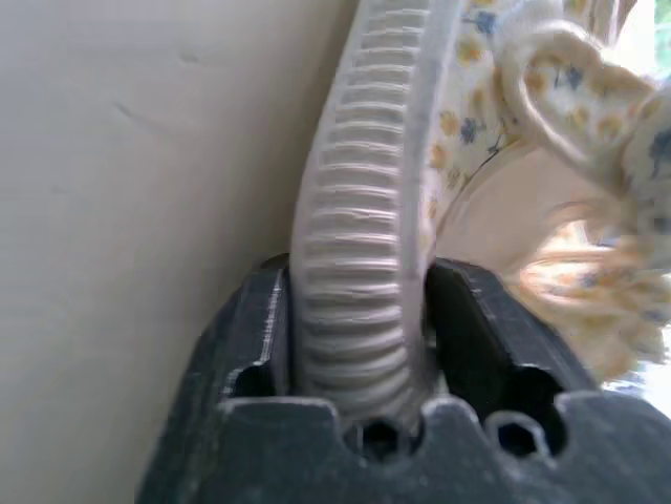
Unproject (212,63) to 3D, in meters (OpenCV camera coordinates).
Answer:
(-0.026, -0.041, 0.090)

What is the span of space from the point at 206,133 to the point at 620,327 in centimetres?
12.0

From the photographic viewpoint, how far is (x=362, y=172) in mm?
75

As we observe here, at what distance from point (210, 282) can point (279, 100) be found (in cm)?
4.7

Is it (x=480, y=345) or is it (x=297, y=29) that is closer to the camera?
(x=480, y=345)

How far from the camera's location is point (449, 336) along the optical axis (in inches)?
3.01

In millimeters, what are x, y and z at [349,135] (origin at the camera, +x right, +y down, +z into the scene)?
(4, -22, 78)

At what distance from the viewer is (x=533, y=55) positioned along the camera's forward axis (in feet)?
0.31

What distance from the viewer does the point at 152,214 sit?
0.08m

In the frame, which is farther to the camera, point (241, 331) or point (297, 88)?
point (297, 88)

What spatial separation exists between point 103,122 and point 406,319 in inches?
2.73

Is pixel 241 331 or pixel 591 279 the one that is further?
pixel 591 279

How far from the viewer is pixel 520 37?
0.307ft

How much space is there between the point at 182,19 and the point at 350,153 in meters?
0.05

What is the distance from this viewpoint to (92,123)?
0.08m

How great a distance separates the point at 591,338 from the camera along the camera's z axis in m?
0.11

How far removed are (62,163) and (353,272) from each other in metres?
0.06

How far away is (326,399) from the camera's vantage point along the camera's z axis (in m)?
0.07

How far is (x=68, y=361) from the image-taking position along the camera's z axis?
0.256 feet

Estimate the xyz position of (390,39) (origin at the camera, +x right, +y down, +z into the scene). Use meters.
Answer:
(0.012, -0.042, 0.082)

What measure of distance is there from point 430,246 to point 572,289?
0.211 ft
